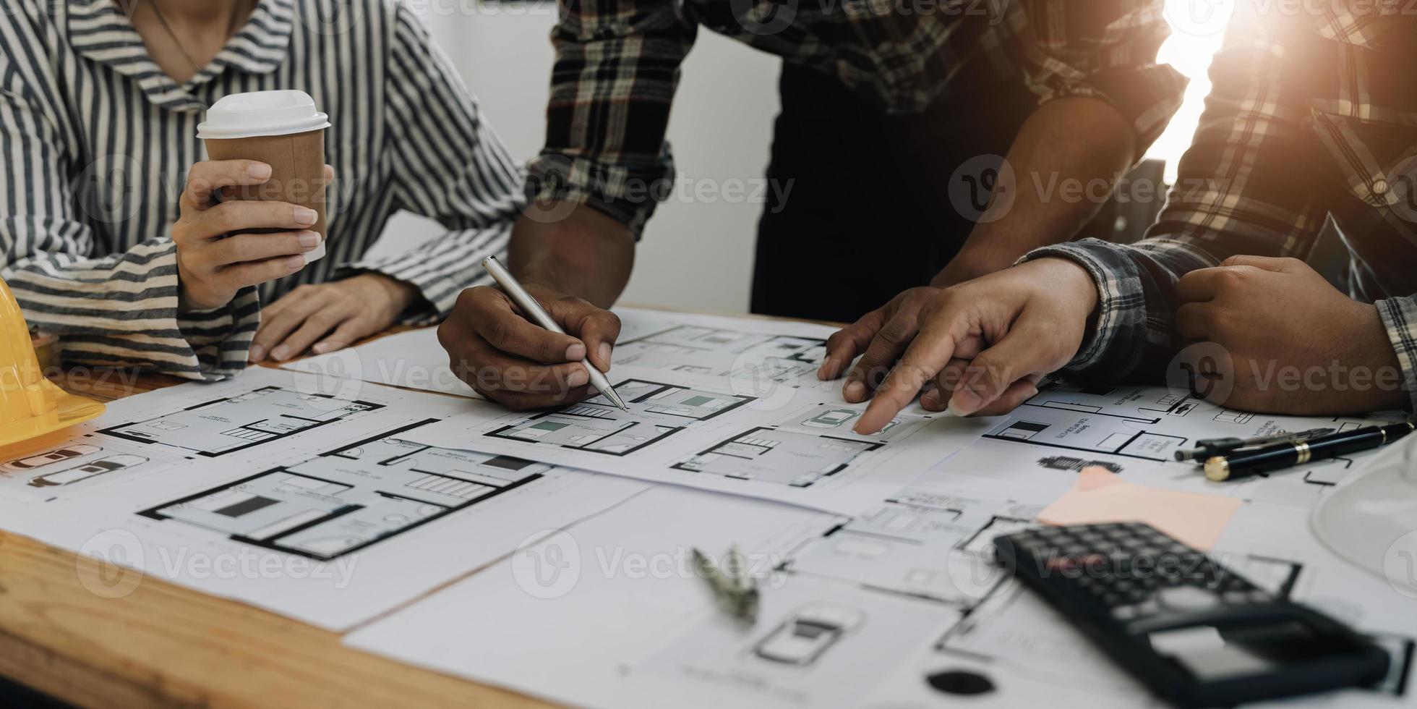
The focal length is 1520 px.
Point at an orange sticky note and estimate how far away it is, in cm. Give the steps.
Location: (1142, 506)
Endpoints: (1045, 508), (1229, 519)
Span in the image = √((1229 − 1045)² + (519 − 508)²) = 184 px
Physical span ≈ 9.7 cm
Distance from the camera = focal length × physical span ÷ span in the image = 1520 × 9.7 ÷ 184 = 80.1 cm
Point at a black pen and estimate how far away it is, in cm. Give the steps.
Location: (1243, 444)
Endpoints: (1176, 454), (1332, 430)
Span in the image = √((1332 − 1176)² + (454 − 430)²) = 158 px
Physical span ≈ 8.9 cm
Distance from the camera = focal length × physical span ÷ span in the image = 1520 × 8.9 ÷ 158 = 85.6 cm
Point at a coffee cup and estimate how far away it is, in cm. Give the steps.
Location: (274, 146)
Endpoints: (234, 94), (323, 255)
Span in the image = √((323 − 234)² + (255 − 94)²) = 184 px
Physical span ≈ 12.0 cm
Distance from the camera = focal length × physical span ÷ span in the image = 1520 × 12.0 ÷ 184 = 99.1 cm
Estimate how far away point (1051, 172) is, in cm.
121.9
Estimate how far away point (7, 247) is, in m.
1.225
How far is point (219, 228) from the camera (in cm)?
104.1
